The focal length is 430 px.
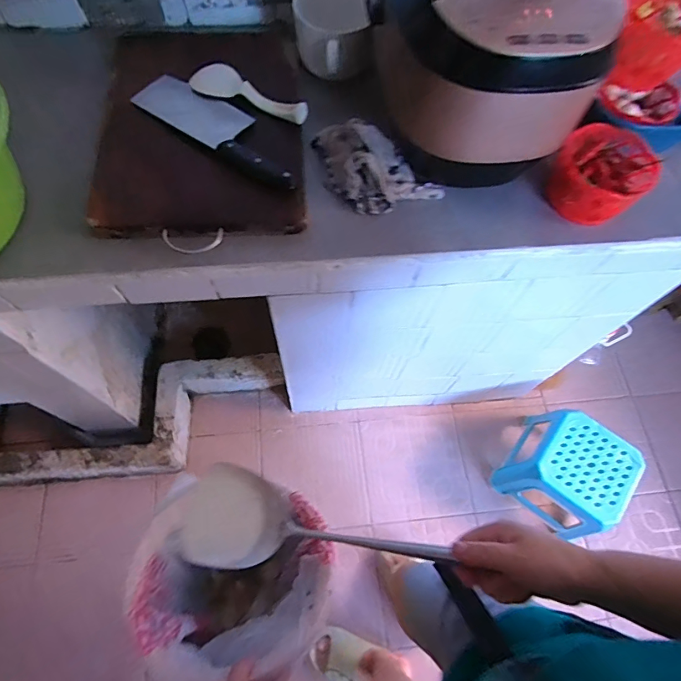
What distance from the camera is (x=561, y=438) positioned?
3.444 feet

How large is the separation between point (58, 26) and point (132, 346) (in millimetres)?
679

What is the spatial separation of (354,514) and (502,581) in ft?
2.797

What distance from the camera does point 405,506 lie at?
1163 millimetres

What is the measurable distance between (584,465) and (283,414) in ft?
2.674

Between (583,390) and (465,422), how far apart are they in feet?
1.687

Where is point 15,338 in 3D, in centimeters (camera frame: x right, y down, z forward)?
(-52.5, -0.2, 68.9)

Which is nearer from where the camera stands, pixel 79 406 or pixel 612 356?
pixel 79 406

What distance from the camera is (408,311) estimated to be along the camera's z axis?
77.6 cm

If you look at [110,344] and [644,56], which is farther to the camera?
[110,344]

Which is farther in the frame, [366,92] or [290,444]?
[290,444]

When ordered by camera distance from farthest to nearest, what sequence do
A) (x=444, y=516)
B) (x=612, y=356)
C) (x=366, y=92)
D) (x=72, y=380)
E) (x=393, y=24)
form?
(x=612, y=356)
(x=444, y=516)
(x=72, y=380)
(x=366, y=92)
(x=393, y=24)

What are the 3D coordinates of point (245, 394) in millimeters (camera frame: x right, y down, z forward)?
(-288, 167, 1286)

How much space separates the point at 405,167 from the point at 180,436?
90.1cm

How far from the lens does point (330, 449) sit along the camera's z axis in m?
1.235

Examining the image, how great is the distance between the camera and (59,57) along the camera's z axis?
75.7cm

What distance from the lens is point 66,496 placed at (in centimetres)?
112.1

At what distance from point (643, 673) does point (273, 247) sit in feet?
1.829

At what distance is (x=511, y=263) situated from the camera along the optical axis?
2.168ft

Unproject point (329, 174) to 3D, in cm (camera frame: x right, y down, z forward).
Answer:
(-1.6, -24.1, 63.6)

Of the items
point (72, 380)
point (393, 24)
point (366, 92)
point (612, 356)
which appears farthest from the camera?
point (612, 356)

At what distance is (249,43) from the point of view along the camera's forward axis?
701 millimetres

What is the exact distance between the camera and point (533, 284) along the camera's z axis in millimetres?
735
